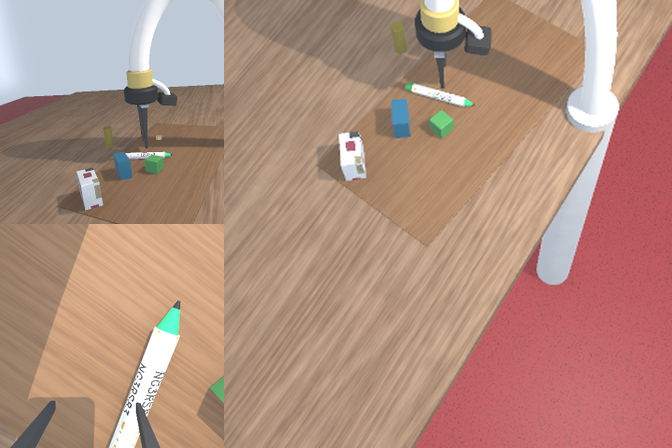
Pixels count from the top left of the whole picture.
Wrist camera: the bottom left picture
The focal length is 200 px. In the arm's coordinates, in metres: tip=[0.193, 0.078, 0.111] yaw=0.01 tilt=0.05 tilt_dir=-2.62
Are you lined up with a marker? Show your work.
Marker: at (148, 378)
Where the gripper would land: (100, 385)
Error right in the picture ~ 0.030 m
Error up in the picture ~ 0.014 m
Picture right, in the arm's axes = (cos(yaw), sin(yaw)) = (cos(0.01), sin(0.01)) = (1.000, 0.010)
Picture up, in the arm's axes = (-sin(yaw), cos(yaw)) = (-0.010, 1.000)
Move = error right * picture right + error up * picture up = 0.030 * (1.000, 0.010) + 0.014 * (-0.010, 1.000) = (0.030, 0.014) m
Goal = tip + move = (0.193, 0.078) + (0.030, 0.014) = (0.223, 0.092) m
Length of the move = sqrt(0.030**2 + 0.014**2) = 0.033 m
Lined up (within 0.02 m)? 0.033 >= 0.02, so no
